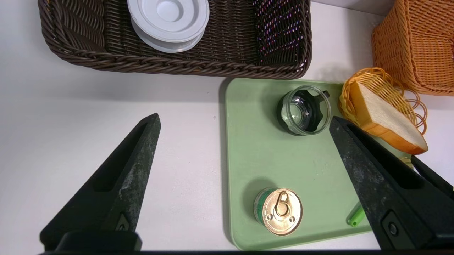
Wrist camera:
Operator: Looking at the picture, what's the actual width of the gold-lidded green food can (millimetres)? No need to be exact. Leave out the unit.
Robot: 71
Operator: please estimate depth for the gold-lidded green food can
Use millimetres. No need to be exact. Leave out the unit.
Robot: 326
